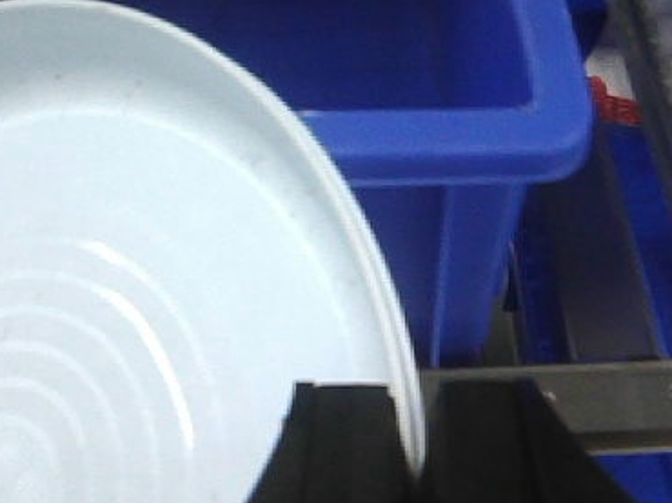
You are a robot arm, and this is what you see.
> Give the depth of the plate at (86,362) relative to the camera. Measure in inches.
About 6.1 in.
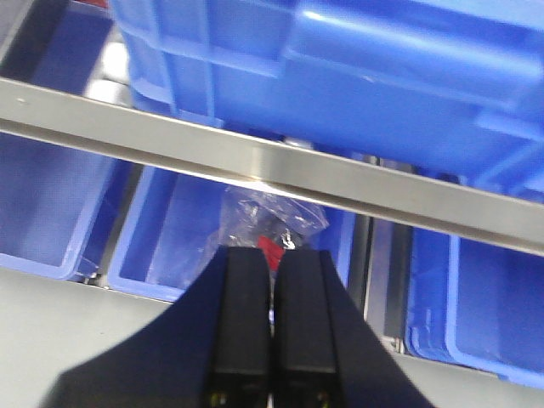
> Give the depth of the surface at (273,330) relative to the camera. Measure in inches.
About 3.4 in.
